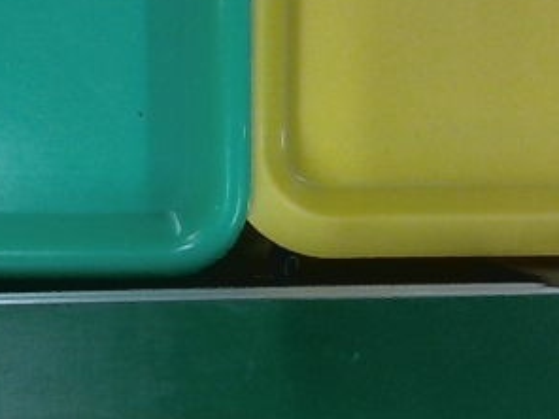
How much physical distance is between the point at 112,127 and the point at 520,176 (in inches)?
5.84

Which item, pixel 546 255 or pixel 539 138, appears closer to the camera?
pixel 546 255

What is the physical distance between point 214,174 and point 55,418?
0.096 m

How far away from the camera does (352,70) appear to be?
1.064ft

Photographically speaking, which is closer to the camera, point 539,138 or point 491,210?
point 491,210

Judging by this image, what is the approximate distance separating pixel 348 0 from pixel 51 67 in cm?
10.7

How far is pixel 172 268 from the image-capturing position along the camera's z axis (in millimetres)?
290

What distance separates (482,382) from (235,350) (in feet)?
0.244

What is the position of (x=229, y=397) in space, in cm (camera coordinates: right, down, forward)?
(-1.5, 5.6, 25.7)

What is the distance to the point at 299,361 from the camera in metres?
0.259

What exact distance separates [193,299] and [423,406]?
0.076m

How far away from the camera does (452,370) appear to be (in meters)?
0.264

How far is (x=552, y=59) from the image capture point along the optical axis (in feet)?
1.091

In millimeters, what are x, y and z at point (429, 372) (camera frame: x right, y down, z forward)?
(45, 49, 264)

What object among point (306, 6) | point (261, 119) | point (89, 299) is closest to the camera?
point (89, 299)

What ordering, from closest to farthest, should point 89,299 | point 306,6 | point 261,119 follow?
point 89,299 → point 261,119 → point 306,6

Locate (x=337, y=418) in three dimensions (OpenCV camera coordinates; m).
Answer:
(0.017, 0.062, 0.261)

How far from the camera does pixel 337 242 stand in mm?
298

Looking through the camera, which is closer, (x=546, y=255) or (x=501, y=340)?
(x=501, y=340)

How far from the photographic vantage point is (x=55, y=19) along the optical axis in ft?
1.018

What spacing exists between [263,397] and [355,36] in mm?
137

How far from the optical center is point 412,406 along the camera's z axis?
26.3 centimetres

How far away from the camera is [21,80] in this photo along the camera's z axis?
30.9 cm
